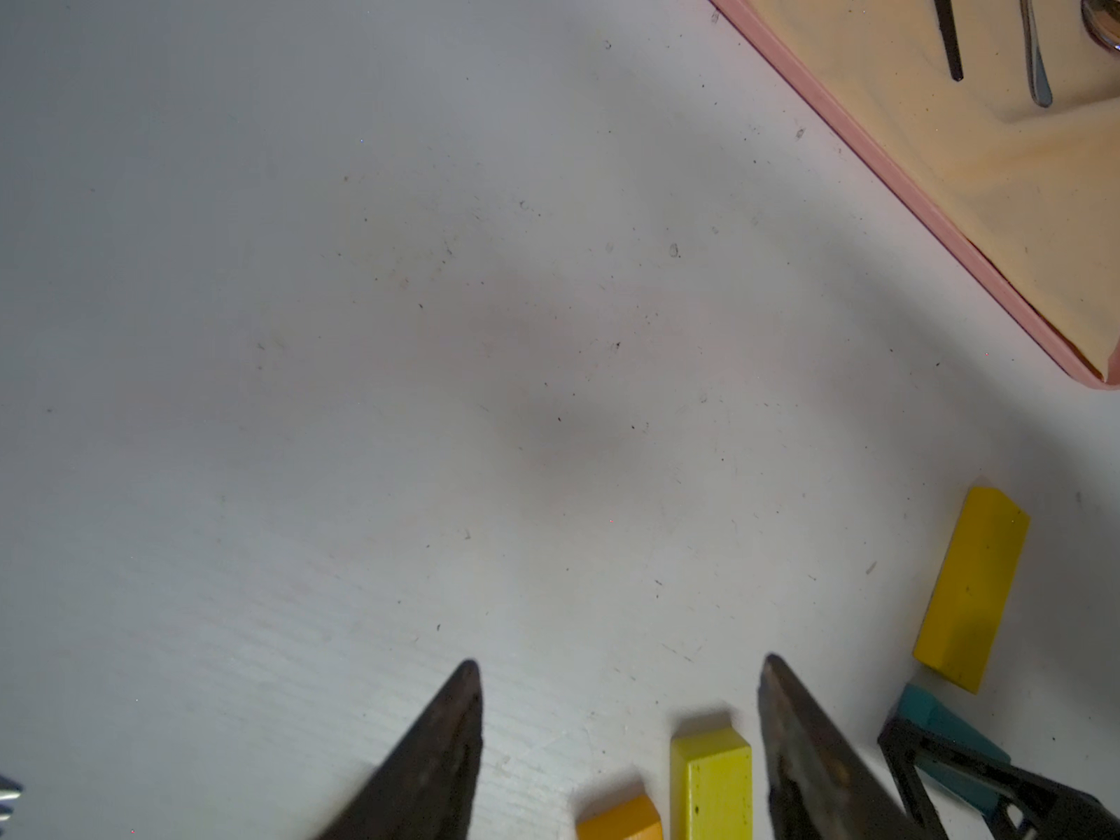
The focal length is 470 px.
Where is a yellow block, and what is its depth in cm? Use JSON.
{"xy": [957, 634], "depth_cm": 22.3}
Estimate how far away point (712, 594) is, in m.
0.20
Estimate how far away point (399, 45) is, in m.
0.17
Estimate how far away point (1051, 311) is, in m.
0.26
